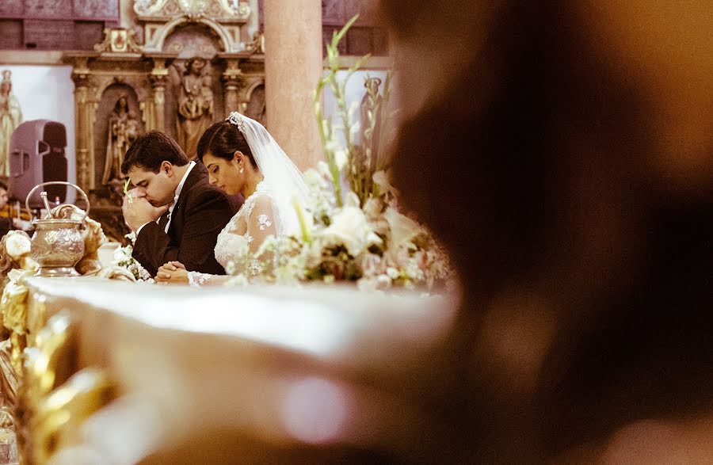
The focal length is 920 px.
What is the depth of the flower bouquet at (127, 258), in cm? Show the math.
Edge pixels: (126, 233), (145, 282)
True size ≈ 24.0 cm
Size in pixels = √((145 − 126)² + (282 − 233)²) = 53 px
Distance = focal length × true size ÷ size in pixels = 920 × 24.0 ÷ 53 = 416.6 cm
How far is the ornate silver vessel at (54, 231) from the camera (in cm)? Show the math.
Edge pixels: (57, 181), (57, 276)
True size ≈ 37.9 cm
Size in pixels = 276 − 181 = 95 px
Distance = focal length × true size ÷ size in pixels = 920 × 37.9 ÷ 95 = 367.0 cm
